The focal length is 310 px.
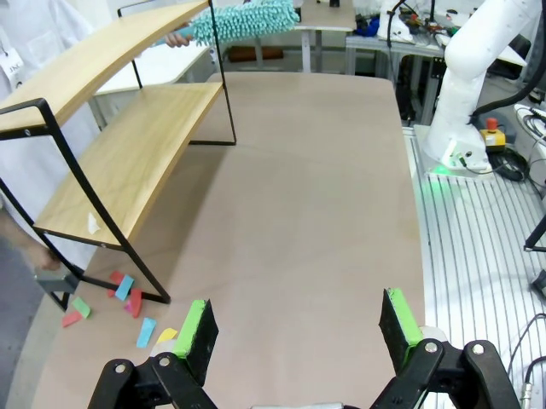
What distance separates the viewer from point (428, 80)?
1705mm

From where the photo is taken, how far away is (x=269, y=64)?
3.06 m

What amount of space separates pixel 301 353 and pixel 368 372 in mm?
98

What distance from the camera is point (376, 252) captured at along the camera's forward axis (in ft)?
1.62

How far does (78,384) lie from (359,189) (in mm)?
614

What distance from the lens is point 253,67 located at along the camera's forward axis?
3071mm

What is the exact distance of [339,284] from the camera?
0.46m

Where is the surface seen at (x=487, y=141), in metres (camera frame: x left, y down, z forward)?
(-0.665, -0.217, 0.803)

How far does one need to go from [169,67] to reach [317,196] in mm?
891

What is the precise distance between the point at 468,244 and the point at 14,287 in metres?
2.31

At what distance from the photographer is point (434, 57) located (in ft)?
5.08

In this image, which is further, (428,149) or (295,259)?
(428,149)

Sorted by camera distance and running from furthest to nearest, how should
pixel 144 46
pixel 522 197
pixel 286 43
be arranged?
pixel 286 43, pixel 522 197, pixel 144 46

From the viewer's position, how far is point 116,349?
16.00 inches

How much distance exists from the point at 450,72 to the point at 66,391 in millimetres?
1071

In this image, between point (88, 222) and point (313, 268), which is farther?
point (313, 268)

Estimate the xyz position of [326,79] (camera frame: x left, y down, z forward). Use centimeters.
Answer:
(-15.5, -40.7, 90.3)

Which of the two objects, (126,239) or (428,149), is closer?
(126,239)

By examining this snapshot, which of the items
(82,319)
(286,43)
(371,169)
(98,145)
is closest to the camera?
(82,319)

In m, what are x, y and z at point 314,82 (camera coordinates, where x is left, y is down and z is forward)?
(-0.117, -0.394, 0.897)

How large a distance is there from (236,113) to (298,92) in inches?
7.75

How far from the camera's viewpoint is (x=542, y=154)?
69.3 cm

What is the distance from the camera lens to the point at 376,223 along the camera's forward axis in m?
0.53
